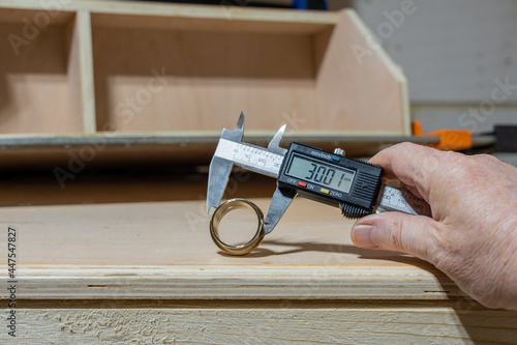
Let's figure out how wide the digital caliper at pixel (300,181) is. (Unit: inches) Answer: 2.5 inches
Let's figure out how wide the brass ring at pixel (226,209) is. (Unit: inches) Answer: 1.2 inches
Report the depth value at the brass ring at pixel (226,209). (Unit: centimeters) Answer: 40.2 centimeters
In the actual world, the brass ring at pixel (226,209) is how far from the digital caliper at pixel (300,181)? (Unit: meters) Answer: 0.044 meters
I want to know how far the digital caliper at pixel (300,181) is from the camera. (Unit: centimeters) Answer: 40.4 centimeters
